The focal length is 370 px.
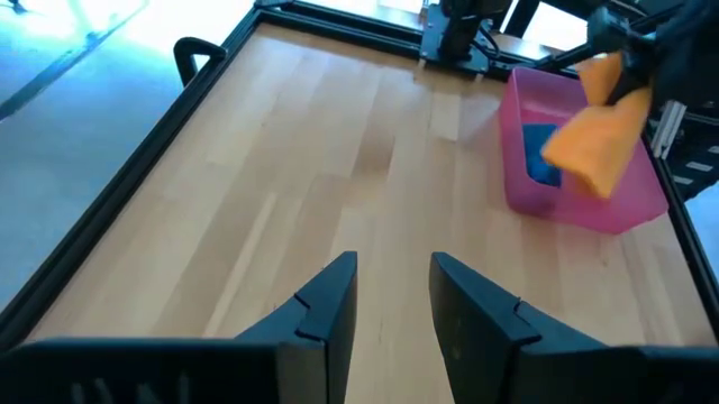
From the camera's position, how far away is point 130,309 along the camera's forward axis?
0.36m

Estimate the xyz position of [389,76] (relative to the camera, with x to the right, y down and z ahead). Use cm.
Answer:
(4.7, -23.0, 64.9)

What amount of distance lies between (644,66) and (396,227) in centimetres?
32.4

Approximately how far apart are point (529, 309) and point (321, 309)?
0.04 meters

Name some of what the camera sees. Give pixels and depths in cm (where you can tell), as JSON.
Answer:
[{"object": "red basket", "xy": [629, 204], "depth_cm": 45.3}, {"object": "blue towel", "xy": [536, 140]}, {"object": "orange towel", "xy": [599, 143], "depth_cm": 42.0}]

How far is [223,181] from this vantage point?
46.4cm

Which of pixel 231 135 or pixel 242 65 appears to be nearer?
pixel 231 135

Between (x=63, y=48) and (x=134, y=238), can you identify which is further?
(x=63, y=48)

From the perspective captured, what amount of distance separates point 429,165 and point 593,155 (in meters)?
0.20

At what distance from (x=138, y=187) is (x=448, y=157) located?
1.379 feet

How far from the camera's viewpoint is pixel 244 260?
1.330 feet

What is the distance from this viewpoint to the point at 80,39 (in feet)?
6.62

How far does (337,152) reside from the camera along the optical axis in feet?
1.72

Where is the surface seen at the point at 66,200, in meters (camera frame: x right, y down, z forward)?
(-1.155, -0.021, 1.403)

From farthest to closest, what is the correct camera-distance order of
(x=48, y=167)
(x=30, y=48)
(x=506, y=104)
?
(x=30, y=48)
(x=48, y=167)
(x=506, y=104)

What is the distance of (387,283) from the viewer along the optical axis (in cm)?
41.5

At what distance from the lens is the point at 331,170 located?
503 millimetres

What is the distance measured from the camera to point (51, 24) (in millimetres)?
2055
